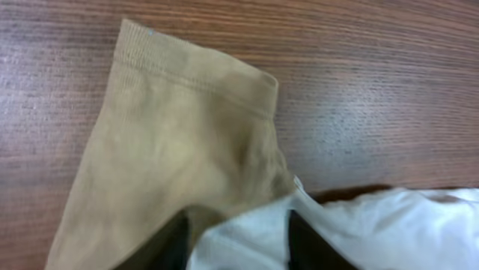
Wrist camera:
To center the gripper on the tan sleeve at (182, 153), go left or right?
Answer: left
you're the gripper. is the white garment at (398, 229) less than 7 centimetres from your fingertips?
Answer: no
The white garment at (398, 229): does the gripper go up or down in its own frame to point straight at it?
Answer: down
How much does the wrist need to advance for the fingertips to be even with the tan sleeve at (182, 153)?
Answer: 0.7 inches
